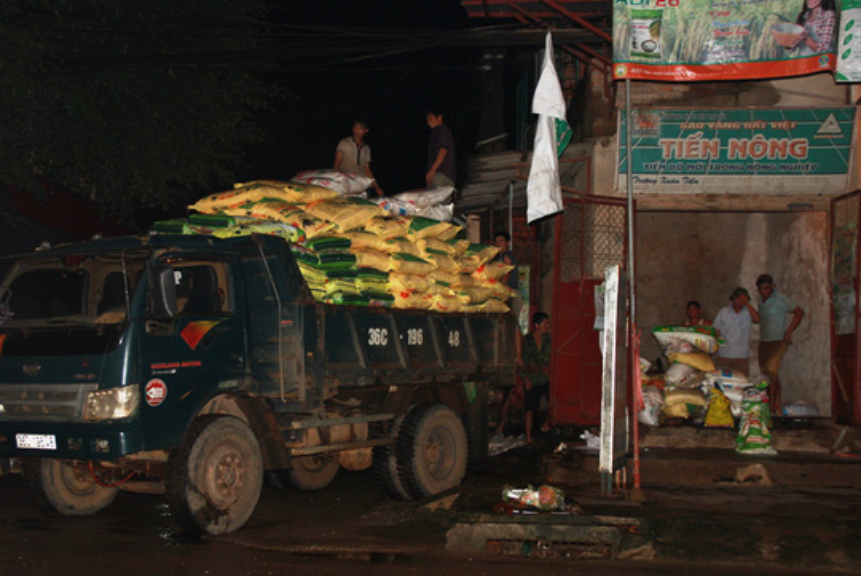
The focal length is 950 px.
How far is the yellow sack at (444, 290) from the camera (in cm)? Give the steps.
Endpoints: (429, 288), (456, 293)
Actual size ≈ 28.9 cm
Apparent size = sqrt((456 - 429)^2 + (293 - 288)^2) = 27 px
Depth = focal length * actual size / apparent size = 950 * 28.9 / 27 = 1016.9 cm
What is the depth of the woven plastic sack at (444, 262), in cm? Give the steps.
Endpoints: (424, 259), (459, 266)
Actual size ≈ 37.1 cm
Apparent size = sqrt((459 - 424)^2 + (266 - 259)^2) = 36 px
Depth = focal length * actual size / apparent size = 950 * 37.1 / 36 = 979.0 cm
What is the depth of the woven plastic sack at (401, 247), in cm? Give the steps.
Endpoints: (385, 241), (418, 249)
Actual size ≈ 33.5 cm
Apparent size = sqrt((418 - 385)^2 + (249 - 241)^2) = 34 px
Depth = focal length * actual size / apparent size = 950 * 33.5 / 34 = 936.0 cm
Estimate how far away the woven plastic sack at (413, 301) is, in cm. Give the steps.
Endpoints: (393, 301), (430, 302)
Actual size ≈ 36.7 cm
Apparent size = sqrt((430 - 393)^2 + (302 - 301)^2) = 37 px
Depth = focal length * actual size / apparent size = 950 * 36.7 / 37 = 942.3 cm
